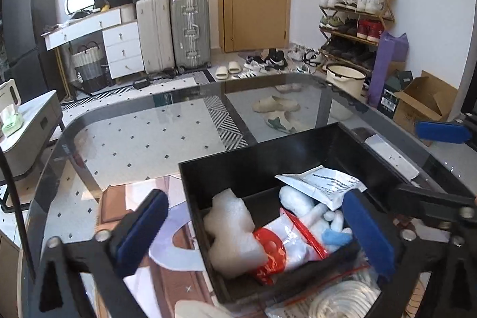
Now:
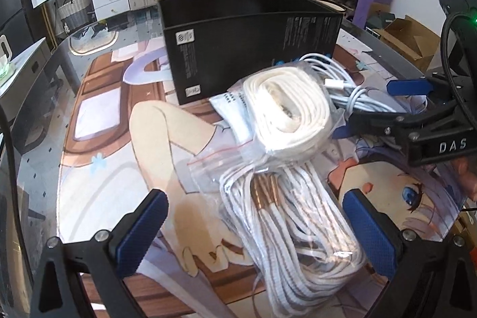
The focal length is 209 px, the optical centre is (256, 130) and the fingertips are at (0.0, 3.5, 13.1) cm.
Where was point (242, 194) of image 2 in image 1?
out of view
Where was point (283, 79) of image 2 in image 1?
[348, 306]
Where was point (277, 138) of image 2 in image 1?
out of view
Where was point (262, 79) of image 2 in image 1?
[329, 309]
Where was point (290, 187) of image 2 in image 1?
out of view
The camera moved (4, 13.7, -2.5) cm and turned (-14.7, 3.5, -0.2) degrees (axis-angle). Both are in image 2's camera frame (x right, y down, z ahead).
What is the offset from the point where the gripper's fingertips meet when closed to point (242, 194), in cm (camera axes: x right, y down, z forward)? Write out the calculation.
In image 1: out of view, so can't triangulate
Estimated depth ≈ 11.0 cm
Right of the camera = (x - centre x) × depth / focal length = (242 - 256) × 11.0 / 209 = -0.7 cm
Down from the camera = (y - centre y) × depth / focal length = (194 - 130) × 11.0 / 209 = 3.4 cm
Offset = (right, down, depth) - fingertips = (-0.7, 3.4, 11.0) - (0.0, 3.5, 13.1) = (-0.7, -0.1, -2.1) cm
Is that point where the fingertips would close? yes
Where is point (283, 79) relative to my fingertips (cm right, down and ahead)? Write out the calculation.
In image 1: (348, 306)
Lens distortion: too large to triangulate
Estimated depth ≈ 14.8 cm
Right of the camera = (x - centre x) × depth / focal length = (283 - 256) × 14.8 / 209 = 1.9 cm
Down from the camera = (y - centre y) × depth / focal length = (79 - 130) × 14.8 / 209 = -3.6 cm
Offset = (right, down, depth) - fingertips = (1.9, -3.6, 14.8) - (0.0, 3.5, 13.1) = (1.9, -7.1, 1.7) cm
Is that point where the fingertips would close? no
